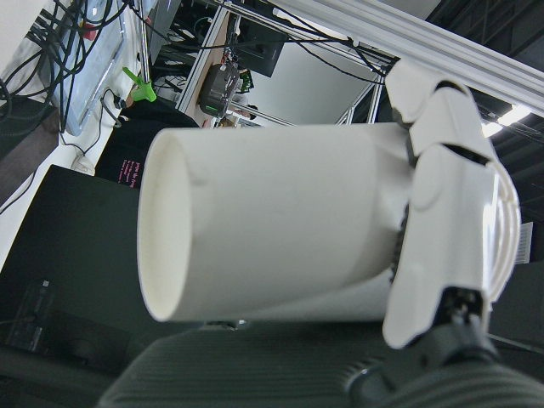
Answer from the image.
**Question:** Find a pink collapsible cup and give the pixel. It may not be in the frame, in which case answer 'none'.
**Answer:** none

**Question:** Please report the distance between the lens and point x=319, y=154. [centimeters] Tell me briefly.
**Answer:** Estimated at 11.0cm.

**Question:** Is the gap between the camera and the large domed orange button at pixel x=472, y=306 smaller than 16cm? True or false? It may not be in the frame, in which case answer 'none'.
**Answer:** none

